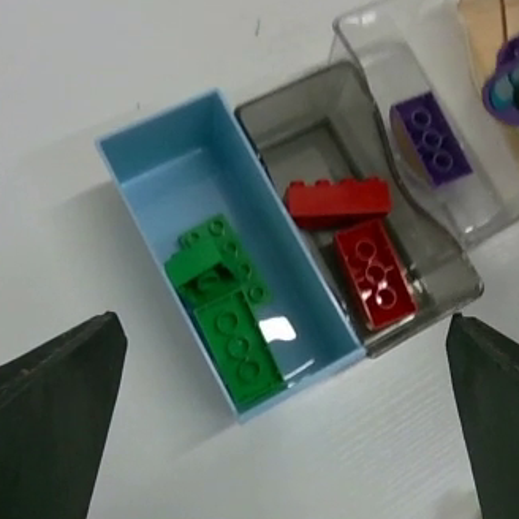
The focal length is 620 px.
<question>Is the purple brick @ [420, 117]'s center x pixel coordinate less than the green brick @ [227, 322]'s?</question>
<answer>no</answer>
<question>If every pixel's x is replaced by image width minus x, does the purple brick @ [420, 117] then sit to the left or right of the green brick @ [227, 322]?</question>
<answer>left</answer>
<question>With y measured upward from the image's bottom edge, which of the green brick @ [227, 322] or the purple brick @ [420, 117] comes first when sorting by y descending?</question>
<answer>the purple brick</answer>
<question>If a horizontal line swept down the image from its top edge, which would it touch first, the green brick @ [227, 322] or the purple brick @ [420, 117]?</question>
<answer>the purple brick</answer>
